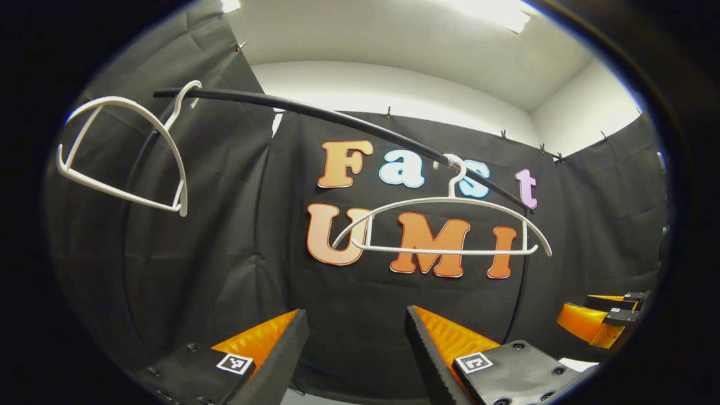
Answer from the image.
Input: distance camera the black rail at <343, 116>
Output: It's about 25.4 centimetres away.
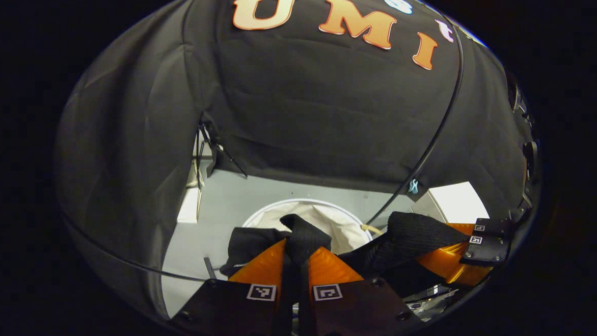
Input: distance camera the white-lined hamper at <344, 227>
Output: It's about 47.0 centimetres away.
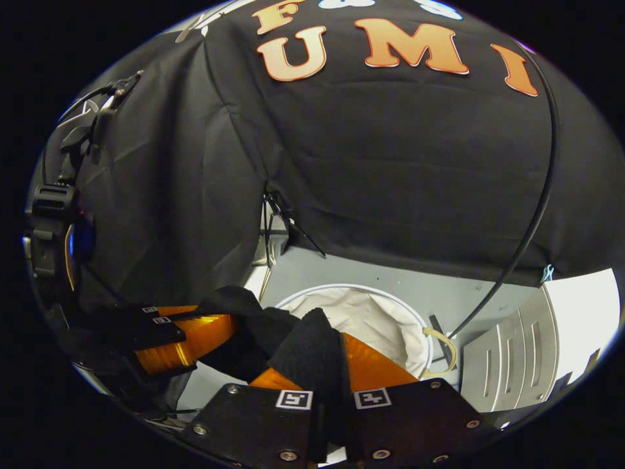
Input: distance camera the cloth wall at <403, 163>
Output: It's about 69.7 centimetres away.
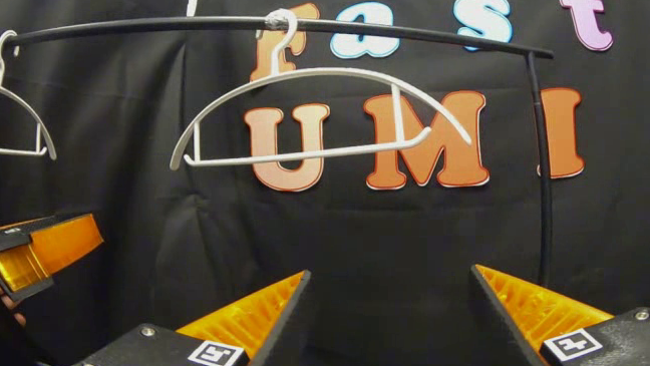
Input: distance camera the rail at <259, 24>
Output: It's about 33.7 centimetres away.
